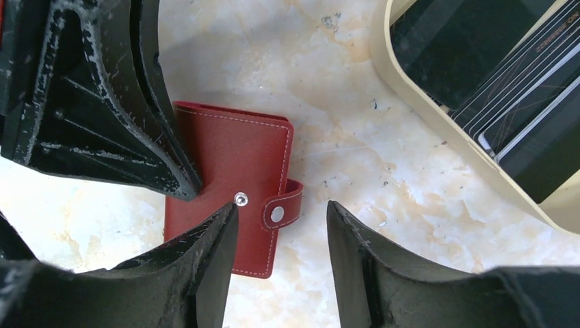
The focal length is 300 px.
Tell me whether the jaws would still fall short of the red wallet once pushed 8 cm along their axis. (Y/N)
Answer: N.
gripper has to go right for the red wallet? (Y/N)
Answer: N.
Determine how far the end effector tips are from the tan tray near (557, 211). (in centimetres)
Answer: 18.0
